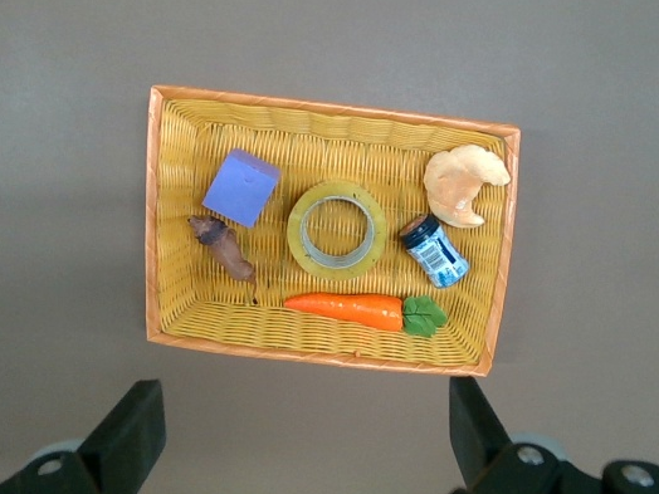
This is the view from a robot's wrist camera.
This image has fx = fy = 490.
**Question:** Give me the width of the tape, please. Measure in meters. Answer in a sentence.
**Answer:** That'd be about 0.109 meters.

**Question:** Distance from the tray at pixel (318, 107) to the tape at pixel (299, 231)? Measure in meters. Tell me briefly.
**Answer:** 0.138 meters or so.

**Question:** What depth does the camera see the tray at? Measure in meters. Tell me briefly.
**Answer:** 0.505 meters or so.

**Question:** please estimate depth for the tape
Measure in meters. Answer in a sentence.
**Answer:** I'd say 0.543 meters.

